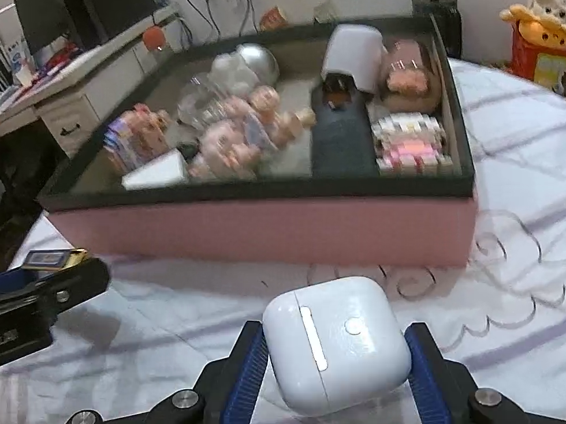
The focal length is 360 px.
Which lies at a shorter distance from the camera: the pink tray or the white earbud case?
The white earbud case.
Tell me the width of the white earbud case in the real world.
1.6 inches.
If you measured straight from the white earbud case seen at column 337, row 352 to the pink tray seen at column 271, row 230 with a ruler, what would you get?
3.5 inches.
